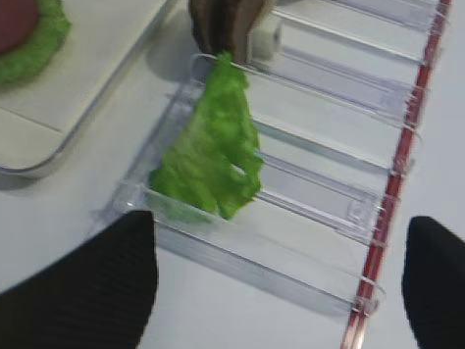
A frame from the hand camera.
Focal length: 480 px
In which lateral direction, left or right, does the lettuce leaf at 209,169 sit relative to the gripper?
A: right B: left
B
Should the arm shift up or down, in the image from its camera, to be aimed at the patty at 4,7?
A: up B: down
A
What planar nudge makes the fingers point straight at the red strip?
A: left: 4.5 centimeters, down: 15.8 centimeters B: right: 4.5 centimeters, up: 15.8 centimeters C: right: 4.5 centimeters, down: 15.8 centimeters D: left: 4.5 centimeters, up: 15.8 centimeters
C
Which way should the end effector shift to line up with the patty at 4,7, left or right?
A: right B: left
B
